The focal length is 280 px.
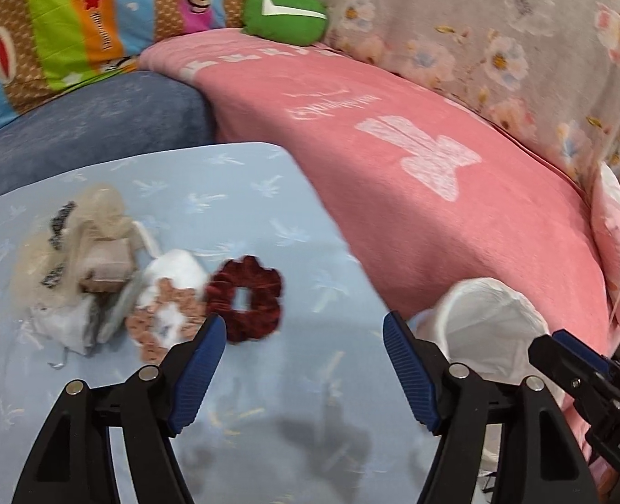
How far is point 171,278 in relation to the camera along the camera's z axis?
237 mm

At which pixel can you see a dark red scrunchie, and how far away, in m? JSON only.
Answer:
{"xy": [247, 305], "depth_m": 0.265}

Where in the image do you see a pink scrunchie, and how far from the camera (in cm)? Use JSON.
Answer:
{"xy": [162, 323], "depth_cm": 21.7}

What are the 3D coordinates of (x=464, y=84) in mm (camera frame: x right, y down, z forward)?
(525, -559, 720)

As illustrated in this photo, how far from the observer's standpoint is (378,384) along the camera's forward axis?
239mm

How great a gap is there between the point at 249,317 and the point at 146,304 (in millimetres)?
95

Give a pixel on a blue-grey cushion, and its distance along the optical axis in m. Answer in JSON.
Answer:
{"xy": [79, 131], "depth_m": 0.414}

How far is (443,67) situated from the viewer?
728 millimetres

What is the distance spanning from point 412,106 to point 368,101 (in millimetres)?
141

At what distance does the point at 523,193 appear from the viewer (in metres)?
0.480

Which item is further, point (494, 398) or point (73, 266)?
point (73, 266)

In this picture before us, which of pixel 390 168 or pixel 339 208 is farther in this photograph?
pixel 339 208

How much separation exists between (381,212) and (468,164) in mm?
248

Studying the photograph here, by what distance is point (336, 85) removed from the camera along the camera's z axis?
0.605 meters

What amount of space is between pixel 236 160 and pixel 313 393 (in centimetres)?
34.1

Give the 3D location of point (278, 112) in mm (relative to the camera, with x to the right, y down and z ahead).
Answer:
(-56, -251, 463)

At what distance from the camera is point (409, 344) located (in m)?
0.092

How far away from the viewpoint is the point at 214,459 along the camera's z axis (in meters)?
0.169

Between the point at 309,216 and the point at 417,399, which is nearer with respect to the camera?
the point at 417,399

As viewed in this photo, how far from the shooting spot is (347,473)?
18.1 centimetres
